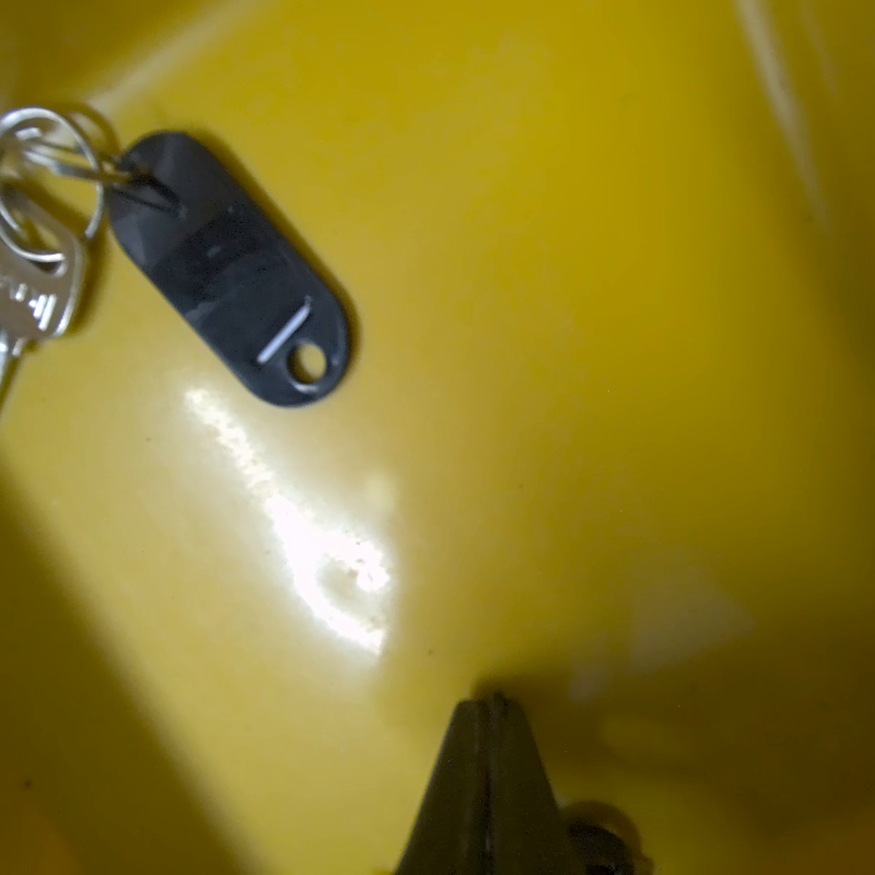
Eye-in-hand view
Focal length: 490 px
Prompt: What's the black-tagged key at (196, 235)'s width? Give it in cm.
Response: 2.2

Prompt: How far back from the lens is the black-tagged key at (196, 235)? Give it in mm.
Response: 84

